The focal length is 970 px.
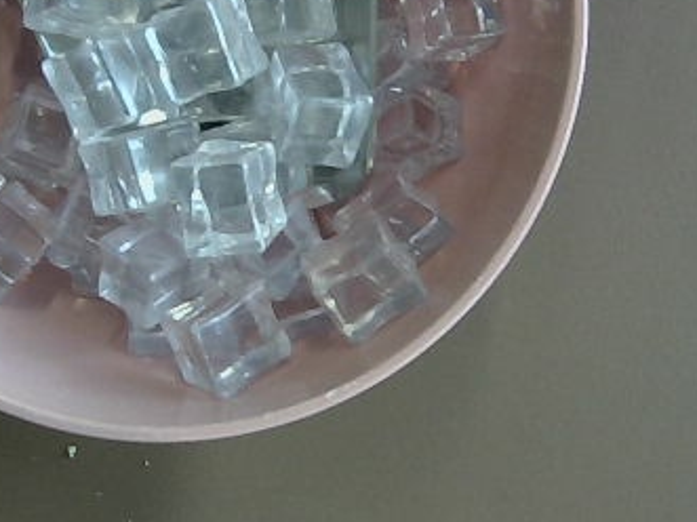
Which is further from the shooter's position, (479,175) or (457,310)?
(479,175)

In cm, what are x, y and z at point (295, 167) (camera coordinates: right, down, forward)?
(-1.3, -2.4, 24.6)

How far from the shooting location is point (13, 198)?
0.869 feet

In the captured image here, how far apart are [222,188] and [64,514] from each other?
0.155 metres

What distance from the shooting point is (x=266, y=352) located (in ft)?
0.829

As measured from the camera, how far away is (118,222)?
25.1cm

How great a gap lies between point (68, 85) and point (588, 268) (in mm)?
181

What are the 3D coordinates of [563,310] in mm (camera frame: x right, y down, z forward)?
(71, 16, 330)

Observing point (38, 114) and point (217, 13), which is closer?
point (217, 13)

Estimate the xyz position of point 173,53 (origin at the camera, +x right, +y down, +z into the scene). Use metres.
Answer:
(-0.042, -0.050, 0.229)

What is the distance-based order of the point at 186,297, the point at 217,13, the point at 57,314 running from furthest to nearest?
the point at 57,314
the point at 186,297
the point at 217,13

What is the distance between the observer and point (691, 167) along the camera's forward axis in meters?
0.329

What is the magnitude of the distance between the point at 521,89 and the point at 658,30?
0.094 meters

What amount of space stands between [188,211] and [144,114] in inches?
1.03

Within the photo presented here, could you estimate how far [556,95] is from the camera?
235 mm

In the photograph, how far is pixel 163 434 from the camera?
0.753 feet

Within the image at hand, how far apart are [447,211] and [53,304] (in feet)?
0.386

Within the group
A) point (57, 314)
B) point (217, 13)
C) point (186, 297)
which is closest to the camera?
point (217, 13)

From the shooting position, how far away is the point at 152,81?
0.232 meters

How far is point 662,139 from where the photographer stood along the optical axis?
1.076 ft

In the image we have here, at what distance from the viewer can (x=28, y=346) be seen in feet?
0.847

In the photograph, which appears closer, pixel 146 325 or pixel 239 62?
pixel 239 62

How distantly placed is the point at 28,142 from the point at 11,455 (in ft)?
0.390
